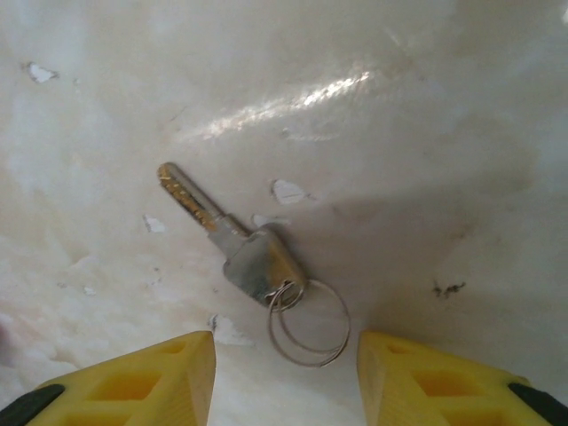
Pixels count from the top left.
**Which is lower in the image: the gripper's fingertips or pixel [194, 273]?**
the gripper's fingertips

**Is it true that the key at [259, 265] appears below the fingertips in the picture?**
no

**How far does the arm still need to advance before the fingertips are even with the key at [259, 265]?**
0.4 inches

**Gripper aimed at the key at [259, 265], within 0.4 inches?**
no

